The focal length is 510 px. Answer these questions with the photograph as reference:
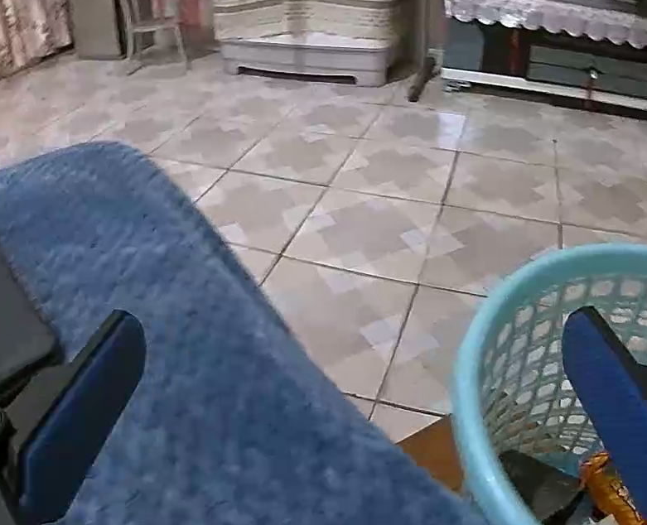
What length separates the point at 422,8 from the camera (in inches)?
74.57

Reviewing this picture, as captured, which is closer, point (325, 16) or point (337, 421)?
point (337, 421)

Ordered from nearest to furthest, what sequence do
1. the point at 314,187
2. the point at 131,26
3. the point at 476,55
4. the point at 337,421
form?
the point at 337,421, the point at 314,187, the point at 476,55, the point at 131,26

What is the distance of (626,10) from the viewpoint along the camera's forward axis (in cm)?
151.6

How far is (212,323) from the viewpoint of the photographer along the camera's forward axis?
0.912ft

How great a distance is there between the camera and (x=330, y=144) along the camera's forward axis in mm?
1548

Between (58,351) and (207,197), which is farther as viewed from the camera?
(207,197)

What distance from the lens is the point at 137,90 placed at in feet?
6.58

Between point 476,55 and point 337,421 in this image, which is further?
point 476,55

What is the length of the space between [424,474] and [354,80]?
193.6 cm

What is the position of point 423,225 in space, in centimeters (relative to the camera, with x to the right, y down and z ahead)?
(23.9, -8.6, 120.6)

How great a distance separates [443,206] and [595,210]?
0.42 m

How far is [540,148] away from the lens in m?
1.50

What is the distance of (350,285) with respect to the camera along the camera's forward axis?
3.456 ft

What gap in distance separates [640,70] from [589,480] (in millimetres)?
1798

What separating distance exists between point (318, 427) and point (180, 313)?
0.10 meters

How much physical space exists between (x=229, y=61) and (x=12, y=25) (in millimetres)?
1347

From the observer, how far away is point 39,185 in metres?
0.37

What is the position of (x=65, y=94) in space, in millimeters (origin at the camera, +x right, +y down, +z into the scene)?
(-1188, -713, 2030)

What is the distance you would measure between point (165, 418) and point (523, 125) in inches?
66.79

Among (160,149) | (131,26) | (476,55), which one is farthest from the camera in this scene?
(131,26)

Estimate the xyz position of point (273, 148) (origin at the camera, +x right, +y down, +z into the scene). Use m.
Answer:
(-0.154, -0.346, 1.534)

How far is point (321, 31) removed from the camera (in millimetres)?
1825
